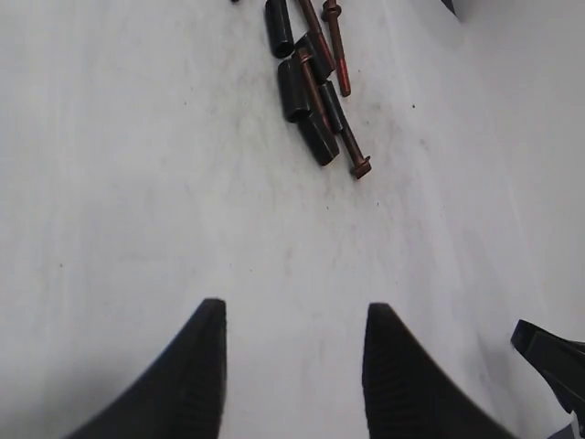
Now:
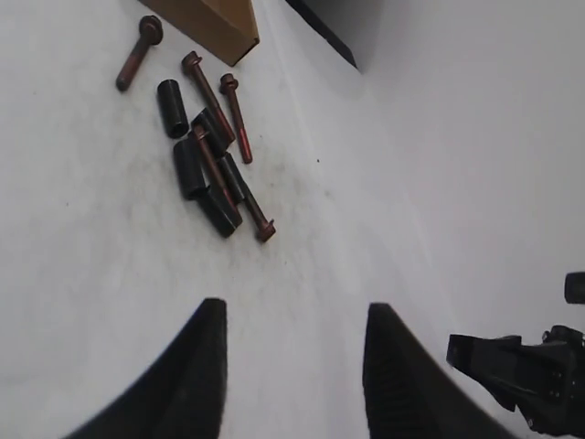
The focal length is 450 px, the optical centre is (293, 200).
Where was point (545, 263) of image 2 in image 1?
out of view
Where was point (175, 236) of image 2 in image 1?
[276, 155]
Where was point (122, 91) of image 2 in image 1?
[233, 2]
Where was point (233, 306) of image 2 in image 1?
[326, 236]
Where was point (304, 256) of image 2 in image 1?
[395, 200]
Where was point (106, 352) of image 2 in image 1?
[214, 252]
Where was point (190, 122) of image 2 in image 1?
[295, 43]
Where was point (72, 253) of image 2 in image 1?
[187, 152]
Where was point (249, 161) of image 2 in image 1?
[347, 94]
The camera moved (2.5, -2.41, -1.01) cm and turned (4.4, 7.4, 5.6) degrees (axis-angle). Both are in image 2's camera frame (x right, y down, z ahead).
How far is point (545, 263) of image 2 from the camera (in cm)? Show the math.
In image 1: out of view, so can't triangulate
Estimated depth ≈ 55.6 cm
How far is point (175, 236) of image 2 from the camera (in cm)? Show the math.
In image 1: (276, 155)
Lens distortion: small
With the camera's turn undone = (276, 155) rotated by (-4.4, -7.4, -5.6) degrees = (215, 194)
Parallax in y = 194 - 236 = -42 px
Pixels from centre = 194 - 200 = -6 px
Depth = (focal length · move down - pixels from centre · move ahead) / parallax = (450 · (-2.41) - (-6) · (-1.01)) / (-42) = (-1084.5 - 6.06) / (-42) = -1090.56 / (-42) = 26.0 cm
